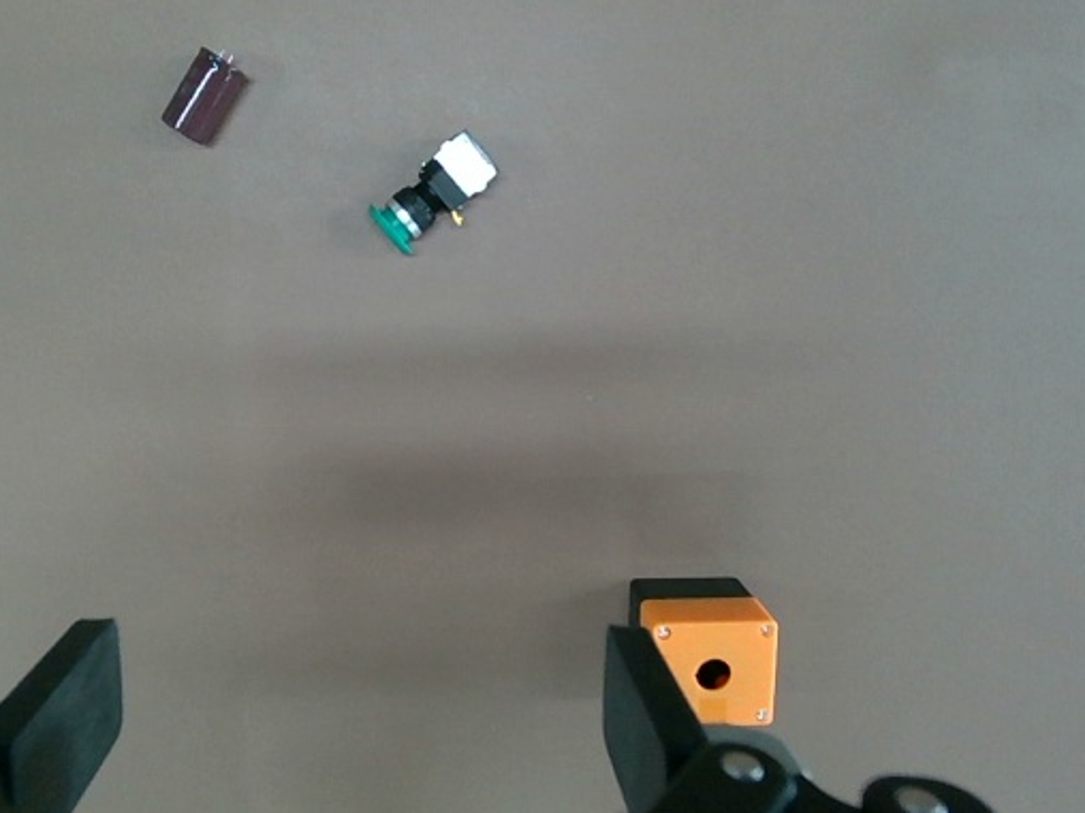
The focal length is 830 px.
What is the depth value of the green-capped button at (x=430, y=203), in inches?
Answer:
About 19.9 in
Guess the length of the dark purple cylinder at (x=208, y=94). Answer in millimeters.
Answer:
About 54 mm
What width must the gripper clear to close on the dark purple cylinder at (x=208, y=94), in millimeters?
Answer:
About 33 mm
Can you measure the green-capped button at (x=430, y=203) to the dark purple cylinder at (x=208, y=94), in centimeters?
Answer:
About 14.8 cm
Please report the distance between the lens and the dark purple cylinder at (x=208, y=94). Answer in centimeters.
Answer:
About 49.4 cm
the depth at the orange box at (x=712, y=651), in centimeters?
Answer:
About 50.7 cm
